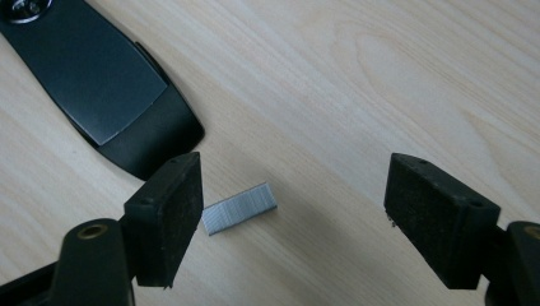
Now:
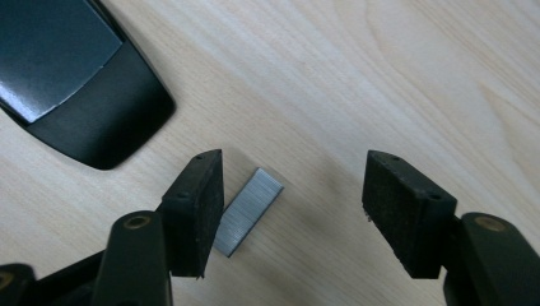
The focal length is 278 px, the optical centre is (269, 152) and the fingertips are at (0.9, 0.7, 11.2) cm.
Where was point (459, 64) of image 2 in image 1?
[441, 93]
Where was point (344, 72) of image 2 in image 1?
[341, 102]
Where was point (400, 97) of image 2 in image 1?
[390, 122]
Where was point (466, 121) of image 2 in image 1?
[452, 142]
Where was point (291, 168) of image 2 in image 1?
[297, 182]
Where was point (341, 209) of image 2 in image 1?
[342, 218]
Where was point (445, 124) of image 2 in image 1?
[432, 144]
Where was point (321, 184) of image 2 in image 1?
[323, 196]
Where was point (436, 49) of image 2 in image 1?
[419, 81]
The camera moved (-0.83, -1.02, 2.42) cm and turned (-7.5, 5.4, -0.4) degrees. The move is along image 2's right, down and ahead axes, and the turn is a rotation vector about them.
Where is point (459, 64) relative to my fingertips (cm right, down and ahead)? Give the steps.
Match in image 1: (441, 93)
Lens distortion: small
With the camera's turn undone = (441, 93) rotated by (7.5, -5.4, 0.4) degrees = (412, 59)
Disparity in x = 412 - 459 = -47 px
Pixels from centre = 412 - 269 = 143 px
Depth = (focal length * move right - pixels from centre * move ahead) / disparity = (278 * (-0.83) - 143 * 2.42) / (-47) = (-230.74 - 346.06) / (-47) = -576.8 / (-47) = 12.3 cm
Right of the camera = (x - centre x) * depth / focal length = (459 - 269) * 12.3 / 278 = 8.4 cm
Down from the camera = (y - centre y) * depth / focal length = (64 - 152) * 12.3 / 278 = -3.9 cm
From the fingertips = (right, down, depth) - fingertips = (8.4, -3.9, 12.3) - (0.9, 0.7, 11.2) = (7.5, -4.6, 1.1) cm
Would the fingertips close on that exact spot? no
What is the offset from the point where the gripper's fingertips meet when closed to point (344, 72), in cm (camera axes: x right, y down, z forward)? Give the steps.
Match in image 1: (341, 102)
Lens distortion: small
With the camera's turn undone = (341, 102) rotated by (7.5, -5.4, 0.4) degrees = (316, 65)
Disparity in x = 316 - 344 = -28 px
Pixels from centre = 316 - 269 = 47 px
Depth = (focal length * move right - pixels from centre * move ahead) / disparity = (278 * (-0.83) - 47 * 2.42) / (-28) = (-230.74 - 113.74) / (-28) = -344.48 / (-28) = 12.3 cm
Right of the camera = (x - centre x) * depth / focal length = (344 - 269) * 12.3 / 278 = 3.3 cm
Down from the camera = (y - centre y) * depth / focal length = (72 - 152) * 12.3 / 278 = -3.5 cm
From the fingertips = (right, down, depth) - fingertips = (3.3, -3.5, 12.3) - (0.9, 0.7, 11.2) = (2.4, -4.2, 1.1) cm
Would the fingertips close on that exact spot? no
